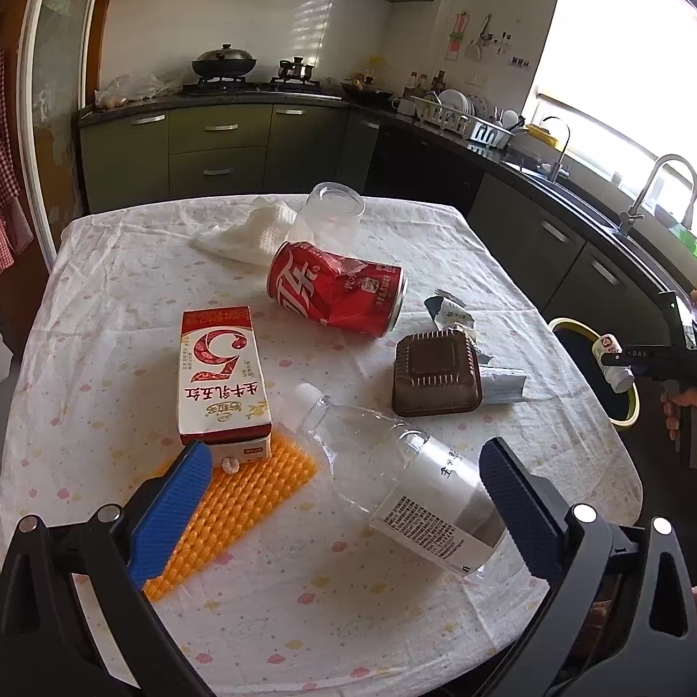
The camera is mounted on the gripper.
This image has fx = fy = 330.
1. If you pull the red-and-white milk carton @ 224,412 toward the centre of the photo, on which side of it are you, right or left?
right
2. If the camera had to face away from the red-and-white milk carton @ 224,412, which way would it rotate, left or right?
right
